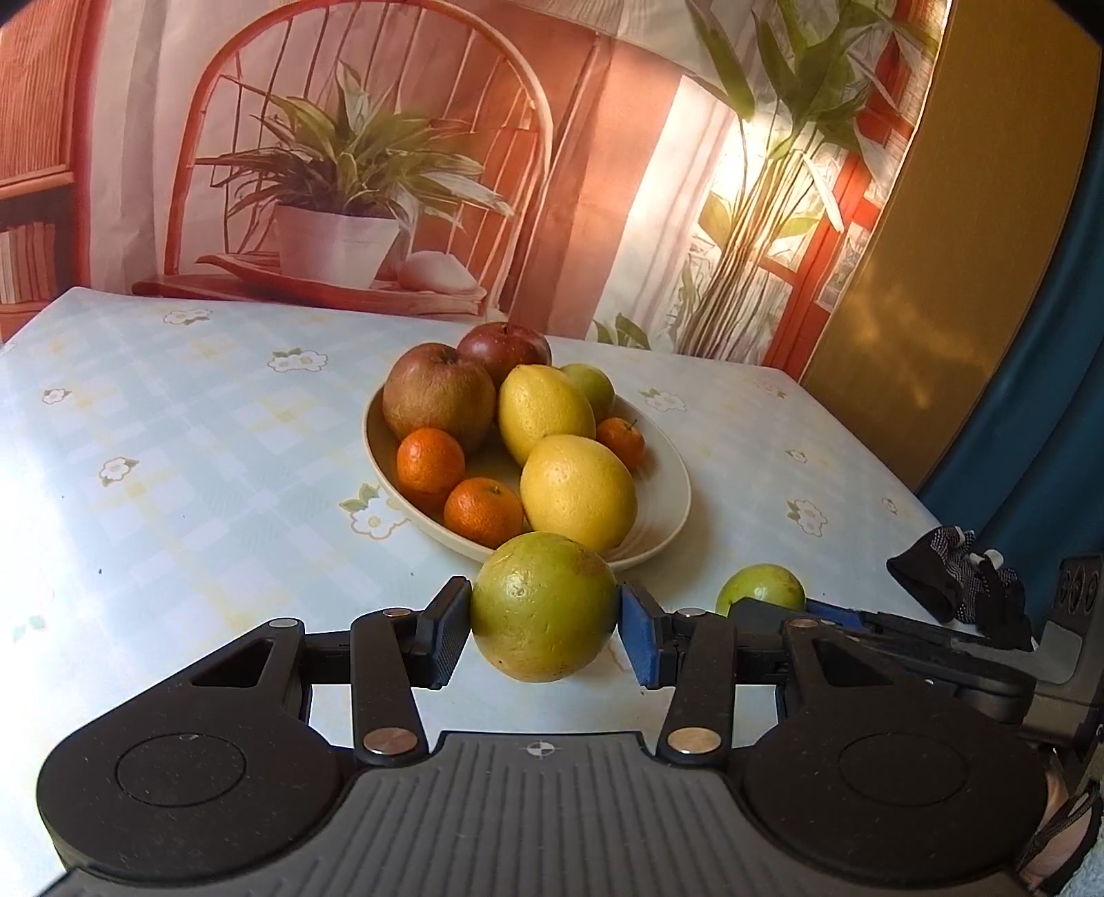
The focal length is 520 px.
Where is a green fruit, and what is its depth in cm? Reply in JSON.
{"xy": [772, 584], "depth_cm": 22.0}
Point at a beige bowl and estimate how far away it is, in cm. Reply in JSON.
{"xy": [661, 481], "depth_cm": 31.8}
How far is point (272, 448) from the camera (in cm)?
26.8
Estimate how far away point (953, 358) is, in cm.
62.3
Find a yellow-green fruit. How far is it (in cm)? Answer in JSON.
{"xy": [546, 605], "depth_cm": 13.0}
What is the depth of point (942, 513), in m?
0.677
